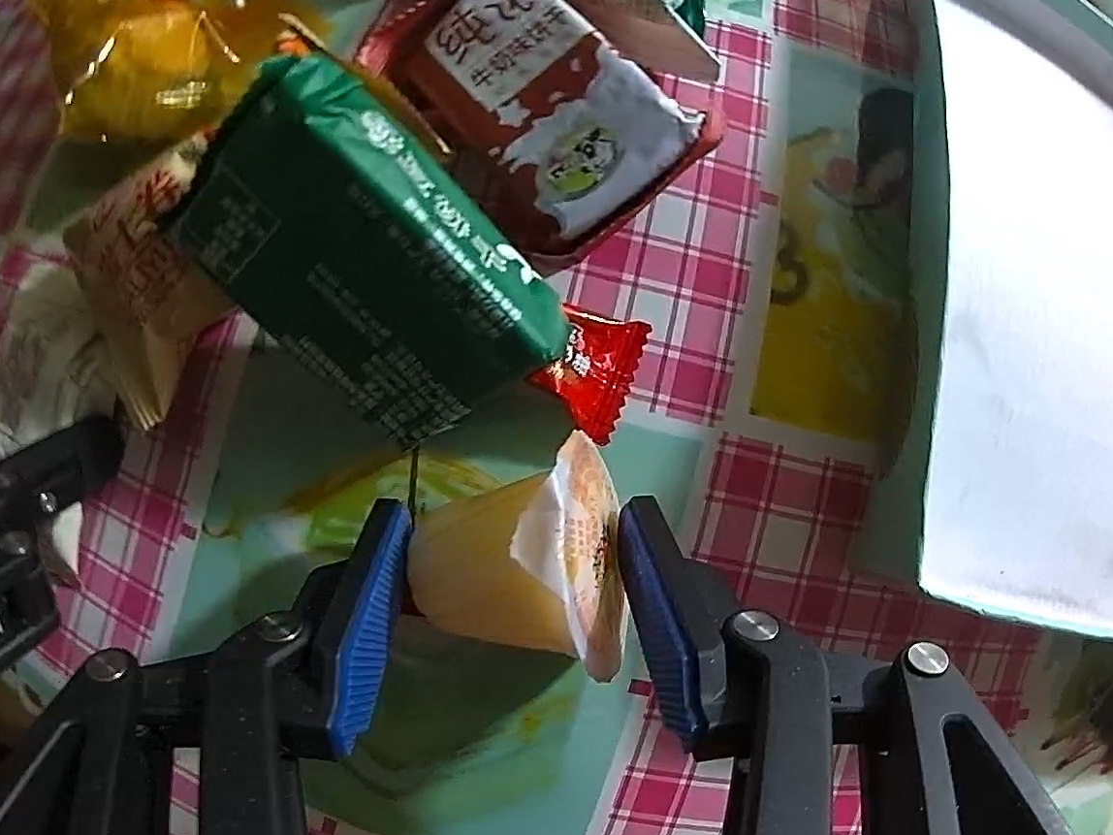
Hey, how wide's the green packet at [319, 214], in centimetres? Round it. ~4 cm
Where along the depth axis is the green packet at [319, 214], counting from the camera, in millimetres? ~94 mm
